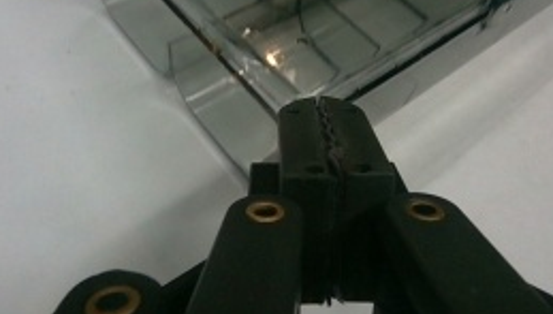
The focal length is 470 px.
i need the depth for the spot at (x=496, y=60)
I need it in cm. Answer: 20.6 cm.
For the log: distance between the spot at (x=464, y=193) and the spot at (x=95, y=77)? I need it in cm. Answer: 14.3 cm.
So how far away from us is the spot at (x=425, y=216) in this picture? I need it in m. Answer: 0.073 m.
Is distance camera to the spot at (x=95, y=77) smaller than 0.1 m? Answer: No.
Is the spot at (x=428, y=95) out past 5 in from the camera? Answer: Yes.
